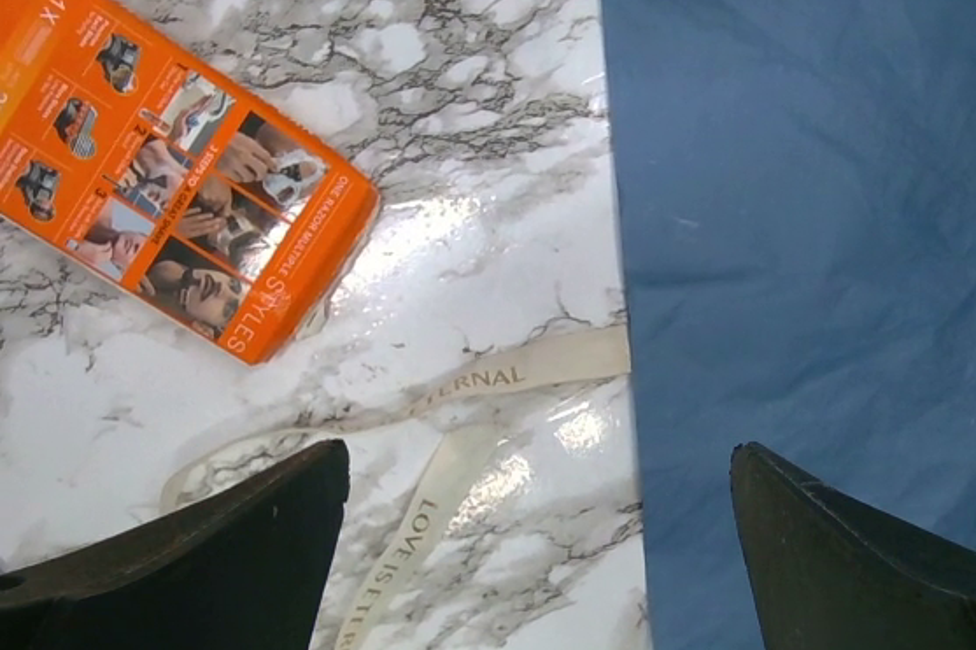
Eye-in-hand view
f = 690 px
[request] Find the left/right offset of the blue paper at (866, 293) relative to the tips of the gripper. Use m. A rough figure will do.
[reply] From here, 0.17 metres to the right.
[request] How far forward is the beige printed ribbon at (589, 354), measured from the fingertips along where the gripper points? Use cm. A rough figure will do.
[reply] 15 centimetres forward.
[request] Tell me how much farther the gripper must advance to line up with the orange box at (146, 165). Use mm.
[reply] 171 millimetres.
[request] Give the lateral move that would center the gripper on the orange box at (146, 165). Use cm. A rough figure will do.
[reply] From here, 17 centimetres to the left.
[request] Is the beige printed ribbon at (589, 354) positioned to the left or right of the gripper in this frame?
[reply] Right.
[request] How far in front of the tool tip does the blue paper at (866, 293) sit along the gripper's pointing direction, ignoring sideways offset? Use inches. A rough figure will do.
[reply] 7 inches ahead.
